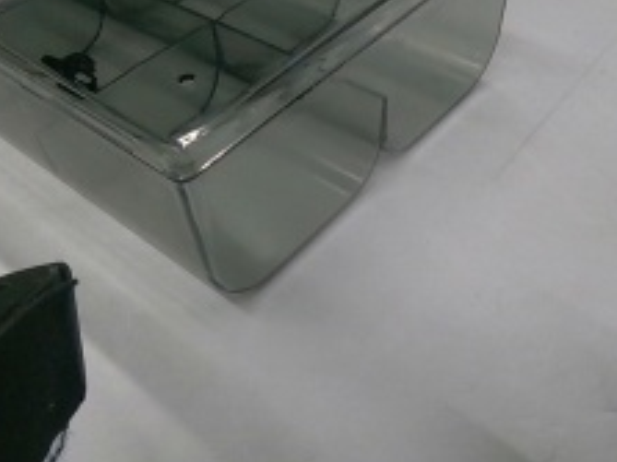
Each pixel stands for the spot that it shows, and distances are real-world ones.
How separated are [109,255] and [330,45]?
7.8 cm

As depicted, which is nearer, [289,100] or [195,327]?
[289,100]

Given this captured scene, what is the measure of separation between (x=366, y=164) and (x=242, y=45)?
53mm

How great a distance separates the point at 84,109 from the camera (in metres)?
0.116

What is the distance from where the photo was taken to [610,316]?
133 millimetres

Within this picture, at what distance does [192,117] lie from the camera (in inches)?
7.50

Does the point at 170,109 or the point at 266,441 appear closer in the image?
the point at 266,441

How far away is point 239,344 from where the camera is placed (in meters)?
0.136

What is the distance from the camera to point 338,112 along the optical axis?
13.4 centimetres

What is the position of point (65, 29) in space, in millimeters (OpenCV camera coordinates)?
(-88, -73, 223)

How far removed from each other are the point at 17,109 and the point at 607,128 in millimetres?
160

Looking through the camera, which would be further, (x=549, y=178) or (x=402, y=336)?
(x=549, y=178)

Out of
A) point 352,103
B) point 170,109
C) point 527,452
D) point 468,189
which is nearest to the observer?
point 527,452

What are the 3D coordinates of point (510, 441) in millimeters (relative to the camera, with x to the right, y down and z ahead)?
(40, 42, 116)

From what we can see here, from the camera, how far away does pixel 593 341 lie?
0.424 ft

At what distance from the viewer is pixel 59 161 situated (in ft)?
0.518

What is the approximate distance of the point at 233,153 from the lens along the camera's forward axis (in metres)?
0.111

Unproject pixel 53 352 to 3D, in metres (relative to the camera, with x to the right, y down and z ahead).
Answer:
(-0.032, 0.016, 0.077)

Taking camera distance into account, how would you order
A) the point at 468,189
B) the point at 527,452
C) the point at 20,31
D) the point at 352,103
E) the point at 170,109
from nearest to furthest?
the point at 527,452
the point at 352,103
the point at 468,189
the point at 170,109
the point at 20,31

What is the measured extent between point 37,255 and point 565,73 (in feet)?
0.551

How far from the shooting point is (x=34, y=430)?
7.3 centimetres

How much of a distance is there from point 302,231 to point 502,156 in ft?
0.210

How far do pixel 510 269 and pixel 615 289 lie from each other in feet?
0.079
